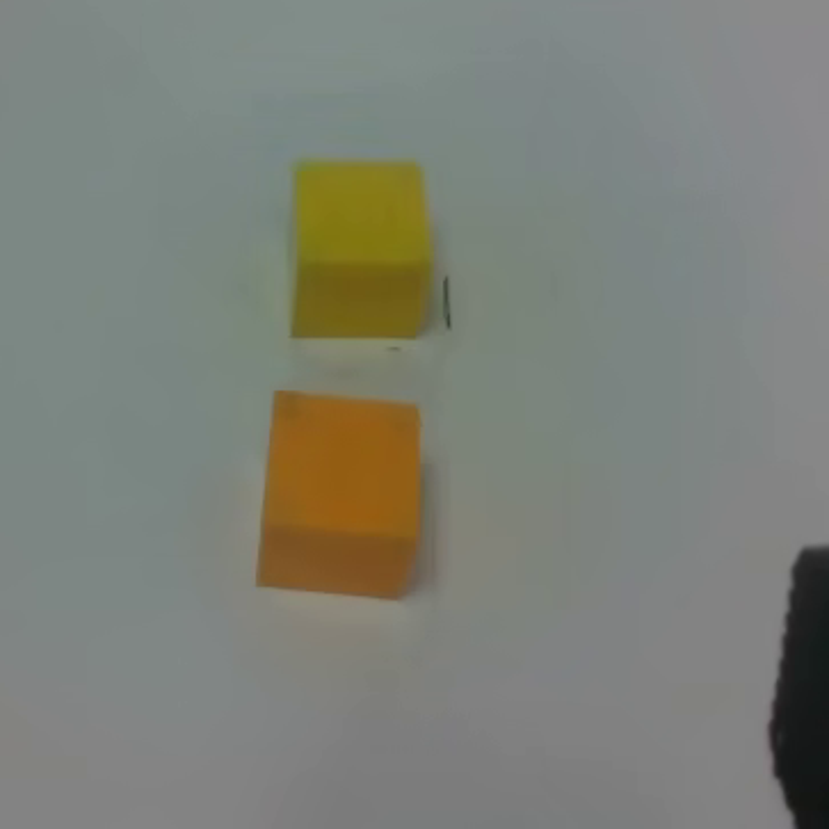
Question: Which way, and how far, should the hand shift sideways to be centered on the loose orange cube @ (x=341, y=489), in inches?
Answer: right: 1.0 in

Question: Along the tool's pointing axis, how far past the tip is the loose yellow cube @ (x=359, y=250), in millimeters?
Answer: approximately 278 mm

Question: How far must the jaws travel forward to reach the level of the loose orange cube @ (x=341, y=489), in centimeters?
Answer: approximately 21.0 cm

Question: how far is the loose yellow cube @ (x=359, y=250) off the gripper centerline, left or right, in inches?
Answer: right: 1.4 in

